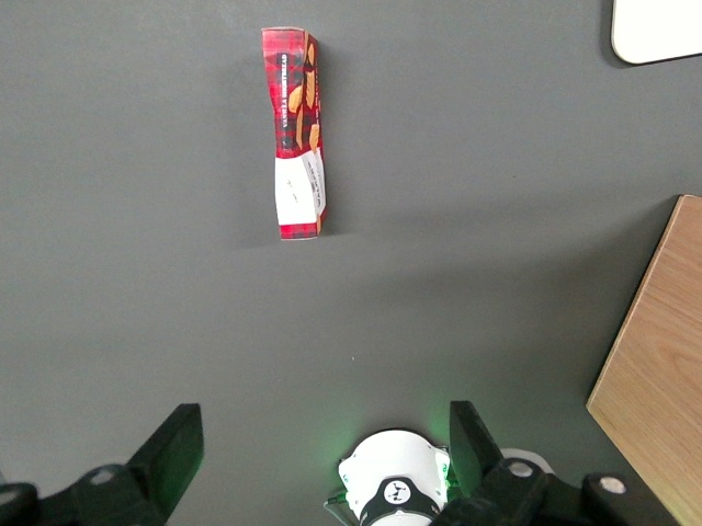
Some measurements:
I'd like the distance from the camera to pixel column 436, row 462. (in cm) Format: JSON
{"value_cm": 68.5}

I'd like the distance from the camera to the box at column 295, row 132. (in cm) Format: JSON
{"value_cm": 42.3}

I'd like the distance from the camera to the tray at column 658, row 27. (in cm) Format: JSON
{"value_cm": 48.0}

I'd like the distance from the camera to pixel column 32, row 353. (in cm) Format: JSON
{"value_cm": 63.8}

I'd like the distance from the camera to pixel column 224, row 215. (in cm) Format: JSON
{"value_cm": 56.1}

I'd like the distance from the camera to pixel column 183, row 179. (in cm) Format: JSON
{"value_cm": 54.3}

